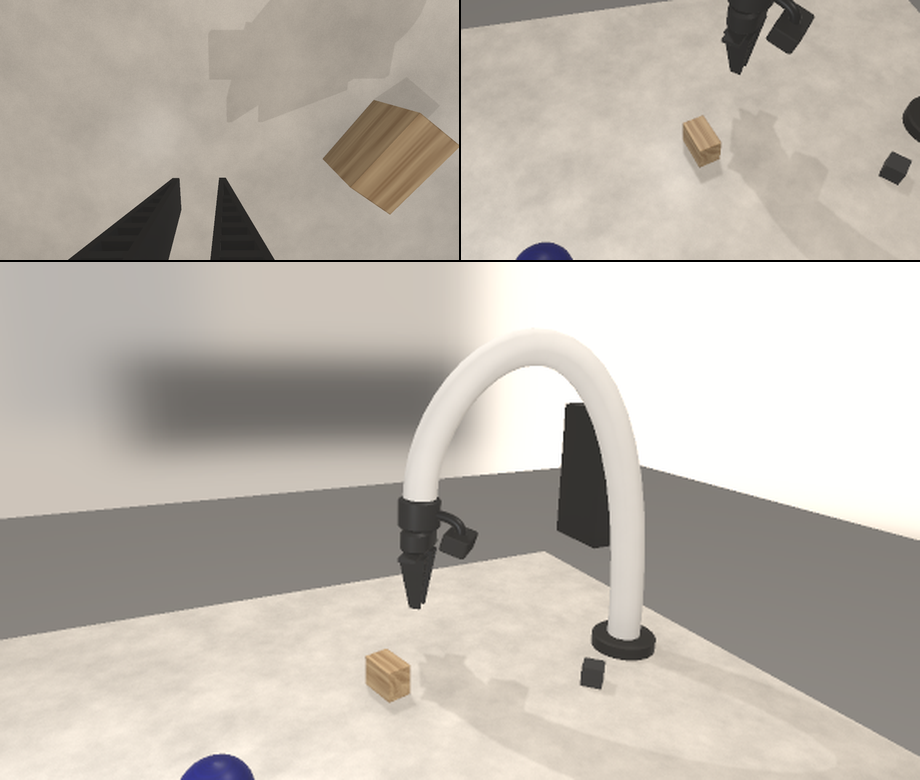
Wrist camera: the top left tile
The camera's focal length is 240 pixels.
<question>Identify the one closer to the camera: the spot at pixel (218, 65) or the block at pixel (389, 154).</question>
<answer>block at pixel (389, 154)</answer>
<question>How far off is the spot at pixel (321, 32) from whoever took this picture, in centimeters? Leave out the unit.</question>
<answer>14.7</answer>
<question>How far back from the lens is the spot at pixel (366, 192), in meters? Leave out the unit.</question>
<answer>0.134</answer>
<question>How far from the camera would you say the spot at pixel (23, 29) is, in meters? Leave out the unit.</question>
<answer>0.143</answer>
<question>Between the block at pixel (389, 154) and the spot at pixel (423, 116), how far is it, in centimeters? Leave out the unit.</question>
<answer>2.5</answer>
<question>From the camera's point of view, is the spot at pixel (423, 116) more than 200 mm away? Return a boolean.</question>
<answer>False</answer>
